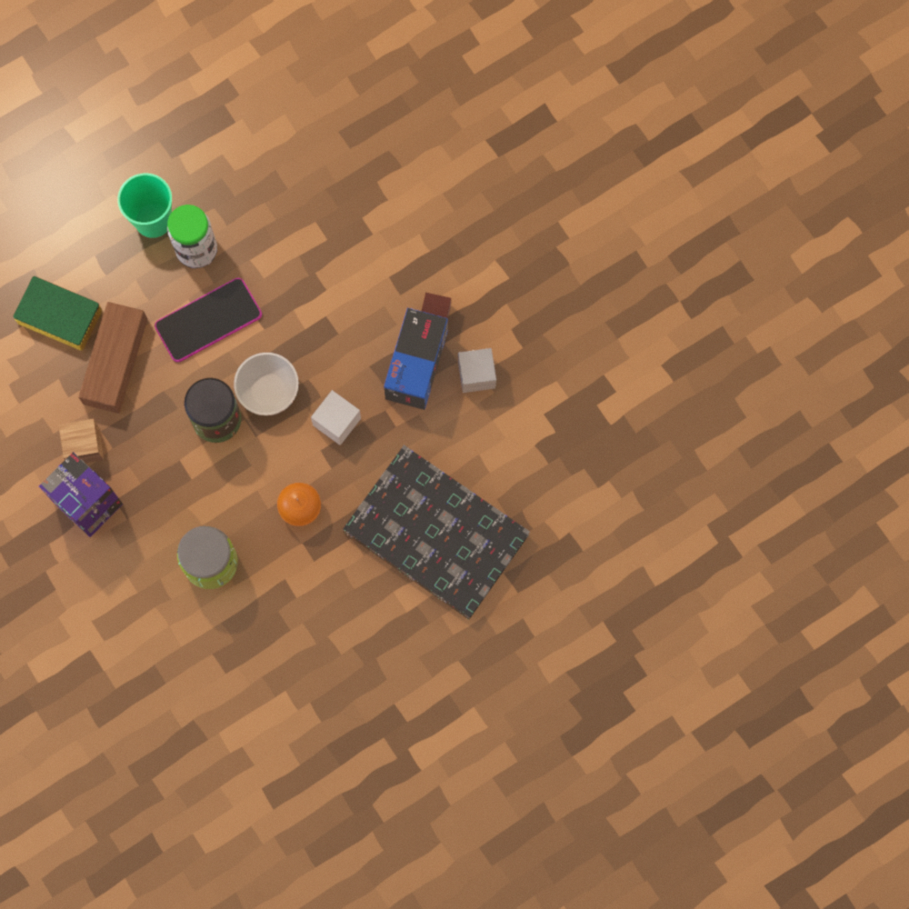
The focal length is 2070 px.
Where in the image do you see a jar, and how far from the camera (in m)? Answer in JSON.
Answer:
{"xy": [207, 557], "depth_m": 2.971}

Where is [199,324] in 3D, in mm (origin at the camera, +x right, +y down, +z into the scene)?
(-387, -196, 3138)

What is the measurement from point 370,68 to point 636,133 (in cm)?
42.9

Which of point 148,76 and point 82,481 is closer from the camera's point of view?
point 82,481

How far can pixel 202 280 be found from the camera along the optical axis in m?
3.16

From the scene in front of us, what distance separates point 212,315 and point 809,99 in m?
0.99

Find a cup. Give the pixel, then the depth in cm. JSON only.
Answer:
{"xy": [146, 204], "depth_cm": 318.1}

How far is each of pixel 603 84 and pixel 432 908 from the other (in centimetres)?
128.6

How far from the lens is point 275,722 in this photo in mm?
3014

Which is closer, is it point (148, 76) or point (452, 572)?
point (452, 572)

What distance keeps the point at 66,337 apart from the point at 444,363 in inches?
22.40

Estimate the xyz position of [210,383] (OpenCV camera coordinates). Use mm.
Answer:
(-355, -104, 3013)

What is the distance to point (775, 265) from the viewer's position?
125.02 inches

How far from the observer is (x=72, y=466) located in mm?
2969

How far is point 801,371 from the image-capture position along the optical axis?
123.57 inches

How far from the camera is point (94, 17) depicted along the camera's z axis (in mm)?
3257

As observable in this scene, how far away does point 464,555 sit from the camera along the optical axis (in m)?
3.05

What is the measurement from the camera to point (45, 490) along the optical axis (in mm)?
2961
